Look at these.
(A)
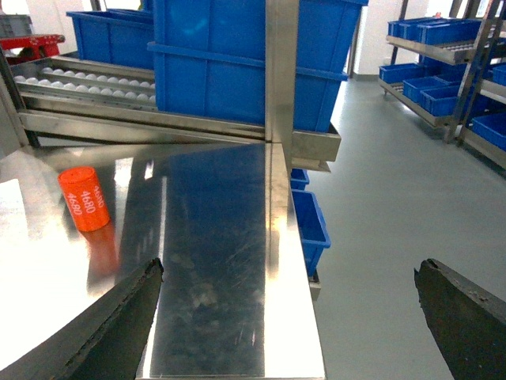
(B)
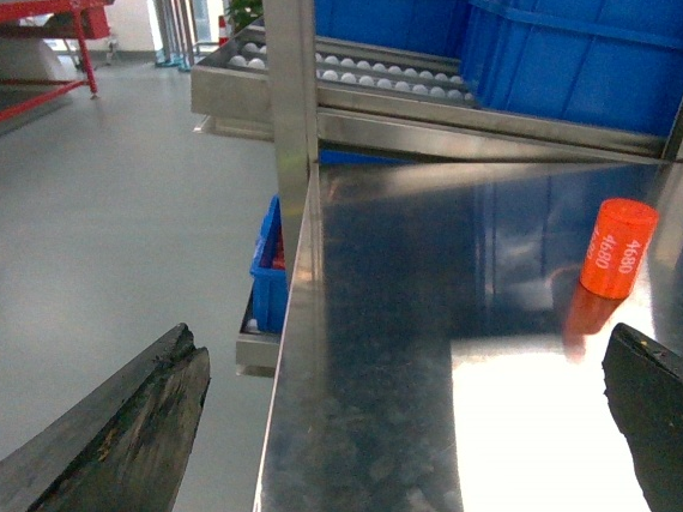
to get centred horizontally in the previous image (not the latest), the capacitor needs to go right.
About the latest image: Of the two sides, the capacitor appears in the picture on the right.
